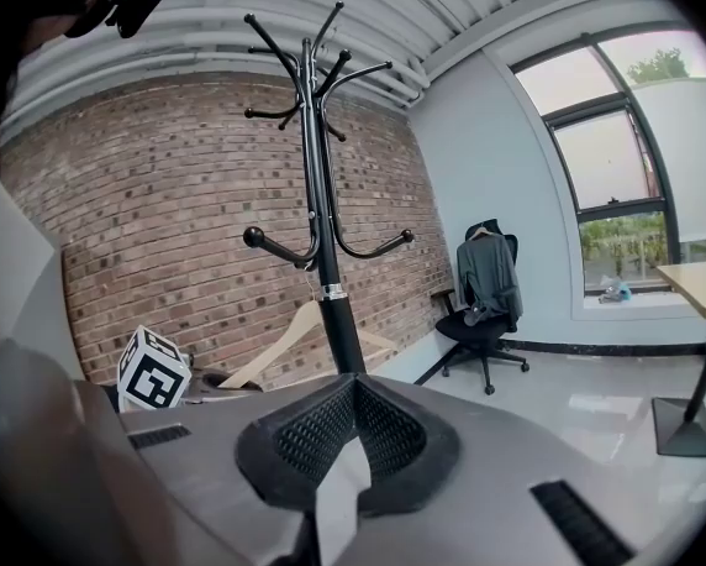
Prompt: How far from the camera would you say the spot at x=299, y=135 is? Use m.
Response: 0.974

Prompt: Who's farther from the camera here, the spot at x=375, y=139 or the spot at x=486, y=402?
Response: spot at x=375, y=139

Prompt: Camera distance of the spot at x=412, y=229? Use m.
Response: 1.500

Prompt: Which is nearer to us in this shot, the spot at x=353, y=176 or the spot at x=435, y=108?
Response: spot at x=353, y=176

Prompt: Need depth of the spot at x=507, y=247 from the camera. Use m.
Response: 1.115

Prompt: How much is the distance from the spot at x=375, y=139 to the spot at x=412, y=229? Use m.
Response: 0.865

